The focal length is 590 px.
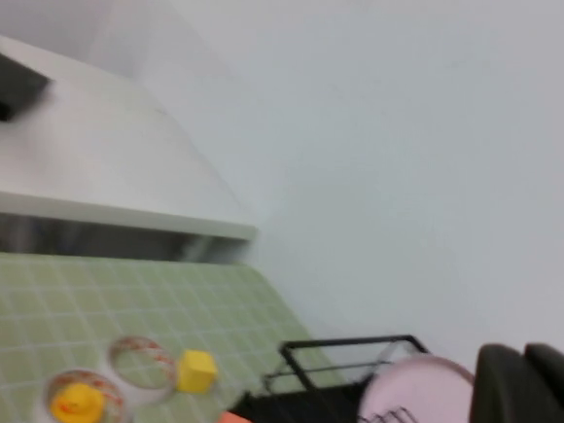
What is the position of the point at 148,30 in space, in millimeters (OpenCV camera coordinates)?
(-317, -429, 1425)

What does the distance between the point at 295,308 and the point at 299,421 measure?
32.1 cm

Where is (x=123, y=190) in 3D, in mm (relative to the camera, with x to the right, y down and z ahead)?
(-254, -34, 955)

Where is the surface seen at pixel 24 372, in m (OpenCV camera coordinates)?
(-0.257, 0.162, 0.592)

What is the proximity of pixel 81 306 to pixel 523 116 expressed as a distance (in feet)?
2.018

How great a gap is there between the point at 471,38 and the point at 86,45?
42.61 inches

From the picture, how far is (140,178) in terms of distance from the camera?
3.344ft

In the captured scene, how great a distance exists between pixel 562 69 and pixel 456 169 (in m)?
0.184

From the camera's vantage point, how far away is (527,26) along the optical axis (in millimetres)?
798

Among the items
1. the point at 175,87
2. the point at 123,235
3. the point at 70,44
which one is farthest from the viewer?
the point at 70,44

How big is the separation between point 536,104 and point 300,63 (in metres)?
0.441

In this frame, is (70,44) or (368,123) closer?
(368,123)

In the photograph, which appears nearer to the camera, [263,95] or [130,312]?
[130,312]

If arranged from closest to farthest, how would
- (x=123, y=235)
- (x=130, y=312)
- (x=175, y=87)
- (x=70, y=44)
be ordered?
(x=130, y=312) → (x=123, y=235) → (x=175, y=87) → (x=70, y=44)

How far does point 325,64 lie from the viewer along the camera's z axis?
103.9 cm

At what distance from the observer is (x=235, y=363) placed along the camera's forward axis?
2.484ft

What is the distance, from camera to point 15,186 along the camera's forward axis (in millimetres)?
815

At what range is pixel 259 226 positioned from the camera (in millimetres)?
1113

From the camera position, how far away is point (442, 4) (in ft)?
2.920

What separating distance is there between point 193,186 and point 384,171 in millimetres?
367

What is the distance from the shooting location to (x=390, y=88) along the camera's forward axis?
94.0cm

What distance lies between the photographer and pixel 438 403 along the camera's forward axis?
0.725 metres
